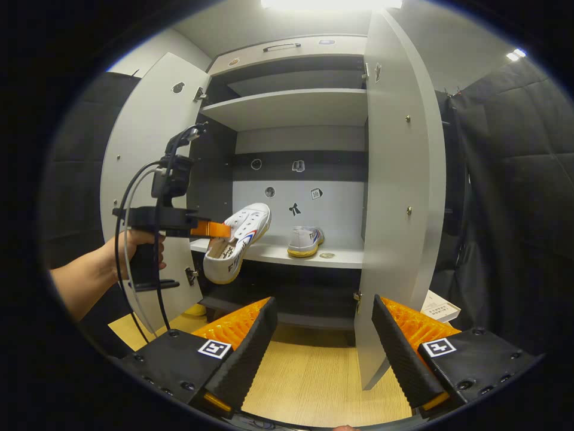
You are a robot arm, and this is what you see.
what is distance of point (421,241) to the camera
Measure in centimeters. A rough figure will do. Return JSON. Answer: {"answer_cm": 12}
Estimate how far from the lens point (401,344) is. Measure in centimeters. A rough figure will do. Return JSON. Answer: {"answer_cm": 6}
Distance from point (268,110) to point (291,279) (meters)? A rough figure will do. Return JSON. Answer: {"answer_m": 0.62}
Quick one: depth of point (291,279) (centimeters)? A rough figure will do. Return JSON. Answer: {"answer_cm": 62}
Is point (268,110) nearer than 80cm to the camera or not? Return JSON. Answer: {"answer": true}
